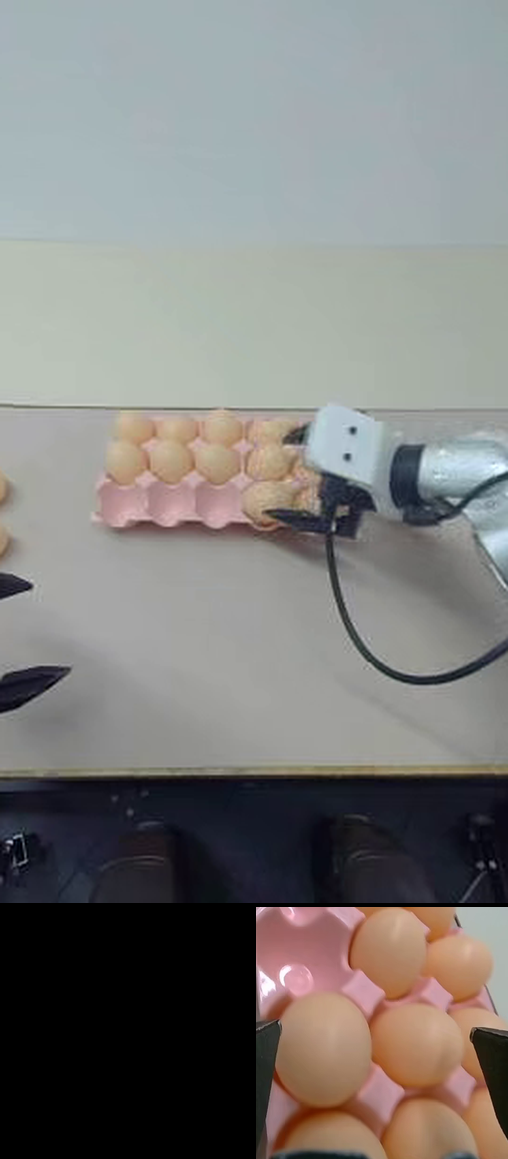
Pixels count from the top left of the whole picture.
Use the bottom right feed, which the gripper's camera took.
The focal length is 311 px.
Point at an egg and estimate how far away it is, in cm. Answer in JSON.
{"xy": [323, 1047], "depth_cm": 11.1}
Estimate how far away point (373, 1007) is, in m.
0.141
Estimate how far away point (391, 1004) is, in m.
0.152
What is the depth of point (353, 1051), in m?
0.114
